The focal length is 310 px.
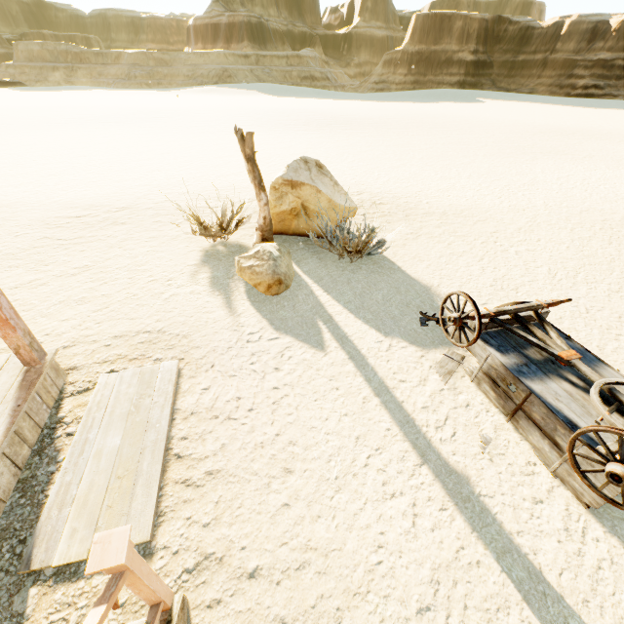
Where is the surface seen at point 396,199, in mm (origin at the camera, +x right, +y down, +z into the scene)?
(2745, -3666, 10156)

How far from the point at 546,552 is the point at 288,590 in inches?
84.1

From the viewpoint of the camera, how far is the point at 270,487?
9.71ft

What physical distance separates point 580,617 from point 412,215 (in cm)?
837

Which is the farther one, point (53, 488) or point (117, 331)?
point (117, 331)

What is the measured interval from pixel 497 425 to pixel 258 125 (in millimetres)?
28268

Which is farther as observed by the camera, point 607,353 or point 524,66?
point 524,66

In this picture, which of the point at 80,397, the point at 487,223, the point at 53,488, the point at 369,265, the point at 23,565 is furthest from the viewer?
the point at 487,223

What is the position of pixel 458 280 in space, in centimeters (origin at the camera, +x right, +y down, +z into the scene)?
(286, -62, 609)

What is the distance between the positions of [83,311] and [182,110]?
130 ft

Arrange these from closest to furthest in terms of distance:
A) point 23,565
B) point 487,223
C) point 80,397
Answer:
point 23,565 → point 80,397 → point 487,223

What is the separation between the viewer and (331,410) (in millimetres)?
3654

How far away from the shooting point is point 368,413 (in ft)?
11.9

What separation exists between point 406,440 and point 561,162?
18.4m

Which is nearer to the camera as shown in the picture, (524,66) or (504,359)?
(504,359)

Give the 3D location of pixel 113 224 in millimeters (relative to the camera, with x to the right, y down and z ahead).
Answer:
(-5167, -2272, 8125)

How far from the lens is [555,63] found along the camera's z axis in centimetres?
6431

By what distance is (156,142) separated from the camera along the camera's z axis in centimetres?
1819

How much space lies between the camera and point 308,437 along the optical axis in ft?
11.1

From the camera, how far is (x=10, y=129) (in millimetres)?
21906

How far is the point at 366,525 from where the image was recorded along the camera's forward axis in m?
2.72

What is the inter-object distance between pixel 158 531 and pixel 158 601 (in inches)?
29.6

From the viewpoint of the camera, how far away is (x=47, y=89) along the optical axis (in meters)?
70.6
